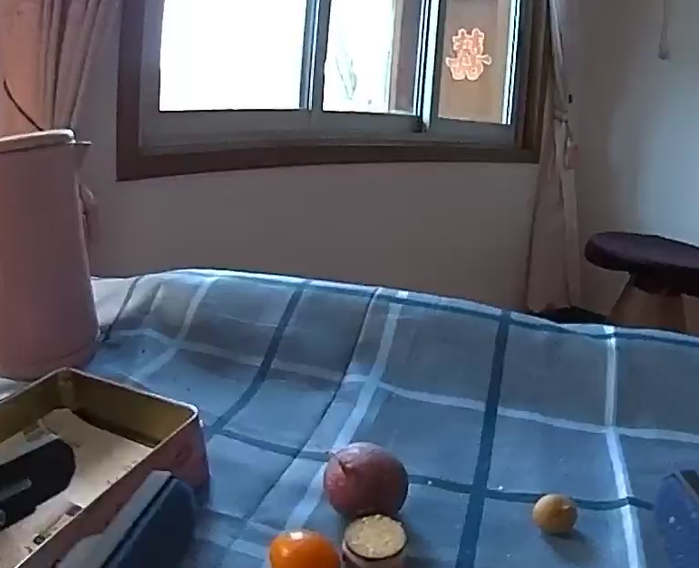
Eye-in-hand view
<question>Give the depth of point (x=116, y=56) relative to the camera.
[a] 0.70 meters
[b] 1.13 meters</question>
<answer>b</answer>
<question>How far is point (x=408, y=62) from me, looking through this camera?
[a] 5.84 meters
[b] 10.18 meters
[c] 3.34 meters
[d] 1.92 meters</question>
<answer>d</answer>
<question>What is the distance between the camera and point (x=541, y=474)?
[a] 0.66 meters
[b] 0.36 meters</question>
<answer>b</answer>
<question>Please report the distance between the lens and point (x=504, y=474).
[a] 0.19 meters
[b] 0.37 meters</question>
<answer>b</answer>
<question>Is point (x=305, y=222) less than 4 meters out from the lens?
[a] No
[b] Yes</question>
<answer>b</answer>
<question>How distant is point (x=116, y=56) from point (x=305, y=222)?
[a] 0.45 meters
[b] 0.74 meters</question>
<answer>b</answer>
